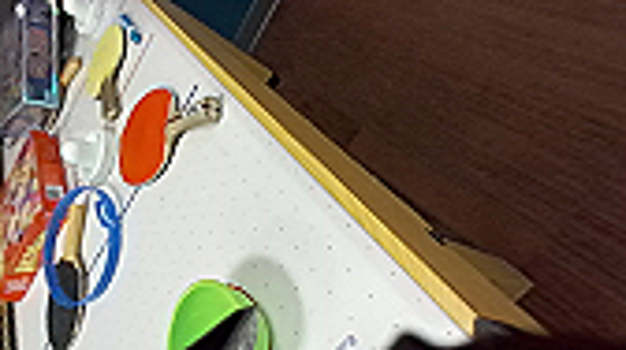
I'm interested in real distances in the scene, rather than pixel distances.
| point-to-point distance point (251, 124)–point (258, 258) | 14.8 centimetres |
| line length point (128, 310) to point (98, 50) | 56.1 centimetres |
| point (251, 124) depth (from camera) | 37.9 centimetres |
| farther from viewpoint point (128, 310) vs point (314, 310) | point (128, 310) |
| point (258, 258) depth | 33.3 centimetres |
